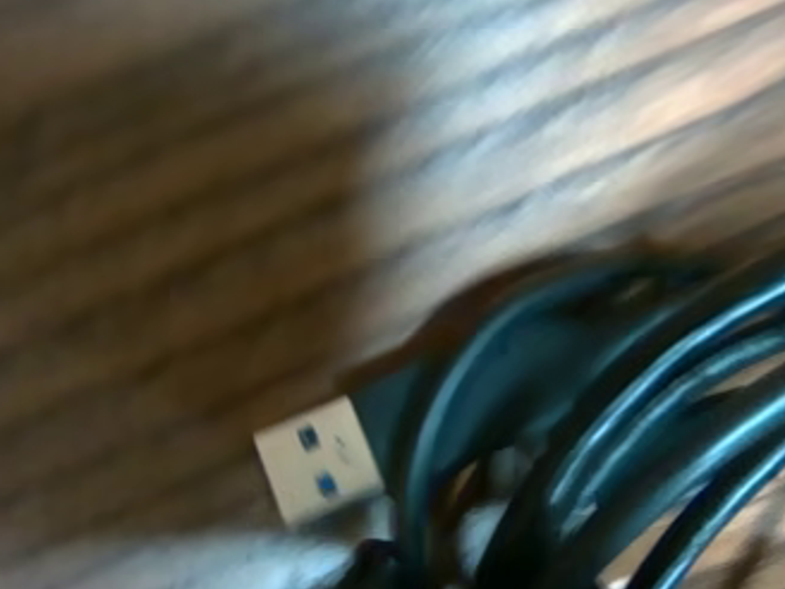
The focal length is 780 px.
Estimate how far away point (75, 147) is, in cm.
8.1
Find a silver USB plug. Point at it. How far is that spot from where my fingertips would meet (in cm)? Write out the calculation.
Where the fingertips would meet: pixel (470, 583), depth ≈ 9.5 cm
Silver USB plug: pixel (319, 468), depth ≈ 9.8 cm
Forward = object depth − fingertip depth = 9.8 − 9.5 = 0.3 cm
Right of the fingertips ≈ -1.9 cm
Down from the fingertips ≈ -1.4 cm
Total distance = √(forward² + right² + down²) = √(0.3² + (-1.9)² + (-1.4)²) = 2.4 cm
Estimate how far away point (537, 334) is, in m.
0.10
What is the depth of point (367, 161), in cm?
8.9
